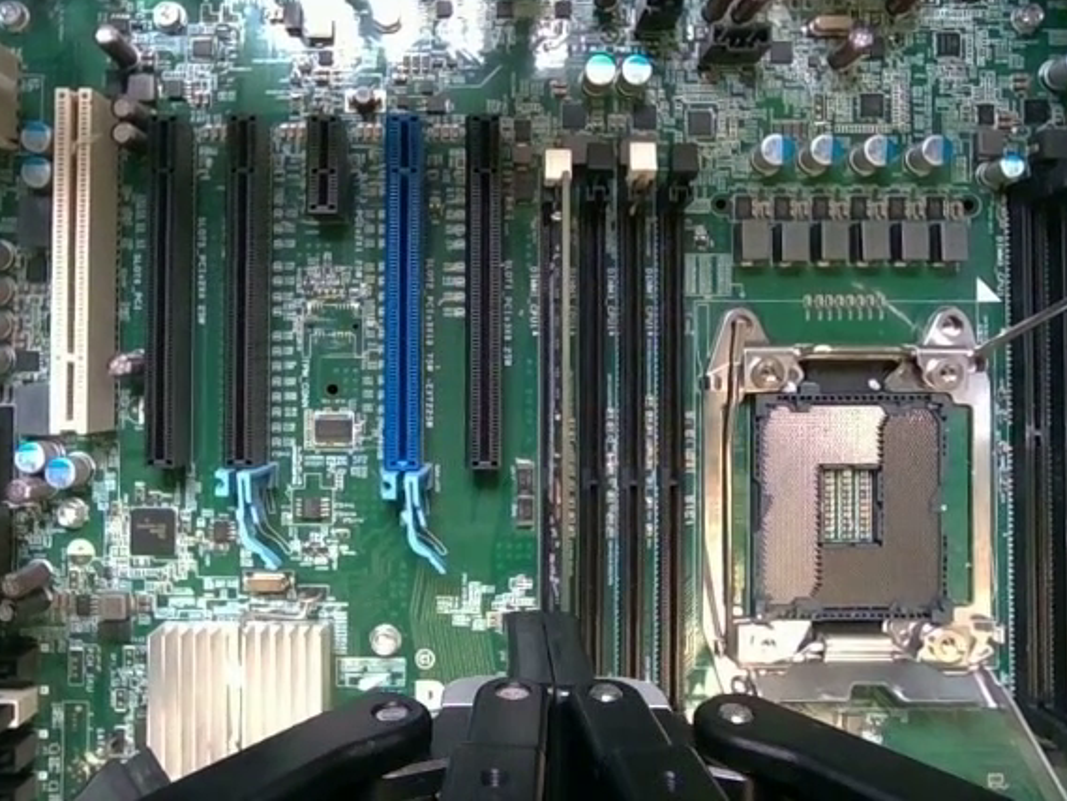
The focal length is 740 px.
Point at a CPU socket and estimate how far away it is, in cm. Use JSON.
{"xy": [854, 492], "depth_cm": 19.3}
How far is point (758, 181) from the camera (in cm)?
19.6
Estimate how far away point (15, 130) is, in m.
0.195
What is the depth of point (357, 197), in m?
0.196
